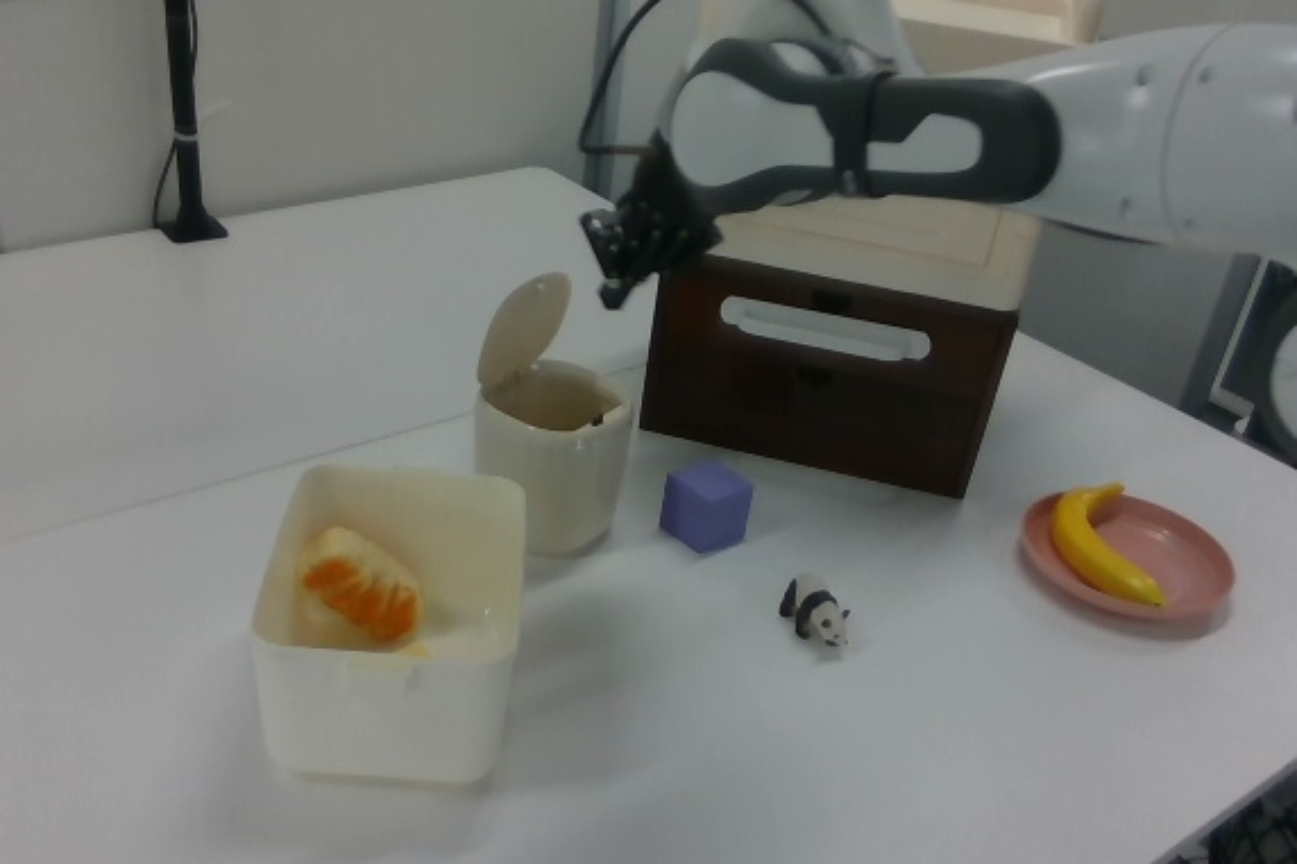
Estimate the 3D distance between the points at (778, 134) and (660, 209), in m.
0.233
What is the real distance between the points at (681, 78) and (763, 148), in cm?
18.6
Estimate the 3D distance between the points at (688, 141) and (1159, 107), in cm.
27.1
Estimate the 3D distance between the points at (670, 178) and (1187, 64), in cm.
40.2
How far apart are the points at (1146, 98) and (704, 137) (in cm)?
25.0
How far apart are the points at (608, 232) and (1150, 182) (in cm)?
45.6
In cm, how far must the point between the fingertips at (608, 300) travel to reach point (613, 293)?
1.9
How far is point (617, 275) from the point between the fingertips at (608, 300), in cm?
4.2
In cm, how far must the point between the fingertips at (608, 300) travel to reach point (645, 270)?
5.2
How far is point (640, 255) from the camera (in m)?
1.071
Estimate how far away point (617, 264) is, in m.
1.089
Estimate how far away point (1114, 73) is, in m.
0.685
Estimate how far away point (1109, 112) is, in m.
0.682
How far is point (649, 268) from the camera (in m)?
1.100
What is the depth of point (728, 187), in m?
0.828
